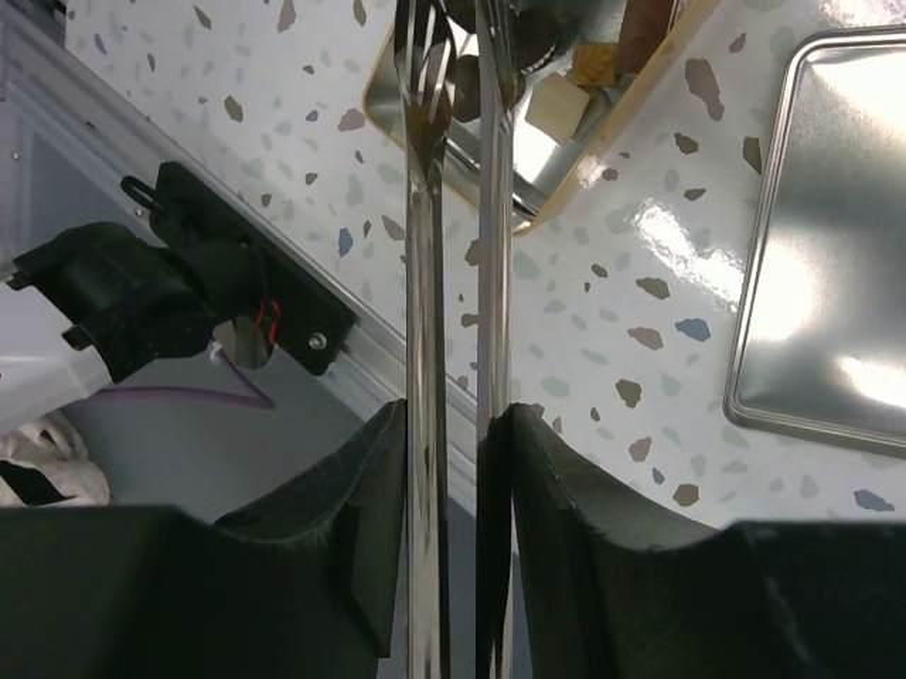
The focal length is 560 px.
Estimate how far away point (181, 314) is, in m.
0.34
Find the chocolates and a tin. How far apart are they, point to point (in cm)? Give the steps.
Chocolates: pixel (558, 99), depth: about 27.1 cm
Tin: pixel (622, 129), depth: about 28.3 cm
Offset across the image: about 3.6 cm
Depth offset = 28.3 - 27.1 = 1.2 cm
Total distance = sqrt(offset across the image^2 + depth offset^2) = sqrt(3.6^2 + 1.2^2) = 3.8 cm
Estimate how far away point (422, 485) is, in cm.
13.0
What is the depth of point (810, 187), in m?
0.26
